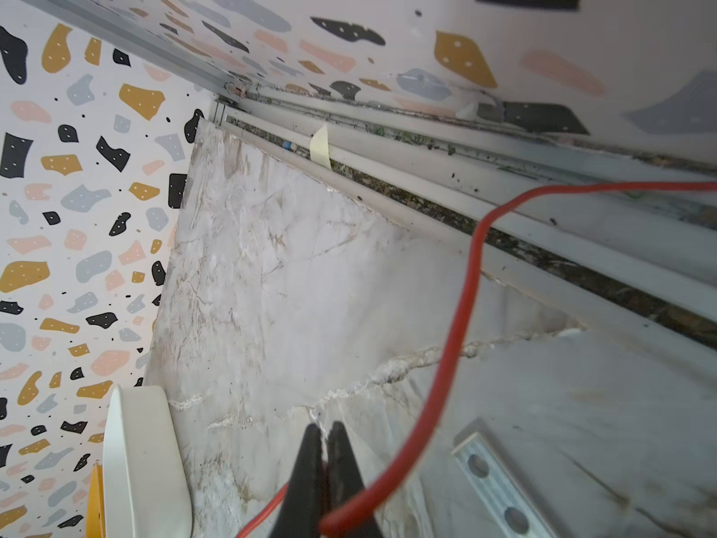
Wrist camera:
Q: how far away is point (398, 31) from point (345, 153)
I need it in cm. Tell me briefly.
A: A straight line from point (345, 153) to point (398, 31) would be 9.7 cm long.
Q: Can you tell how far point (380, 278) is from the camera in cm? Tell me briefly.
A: From the lens, point (380, 278) is about 18.9 cm away.
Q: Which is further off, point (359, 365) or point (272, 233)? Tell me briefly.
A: Comparing point (359, 365) with point (272, 233), the object at greater depth is point (272, 233).
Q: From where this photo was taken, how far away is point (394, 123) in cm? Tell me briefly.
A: The z-distance from the camera to point (394, 123) is 24.7 cm.
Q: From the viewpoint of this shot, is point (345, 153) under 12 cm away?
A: No
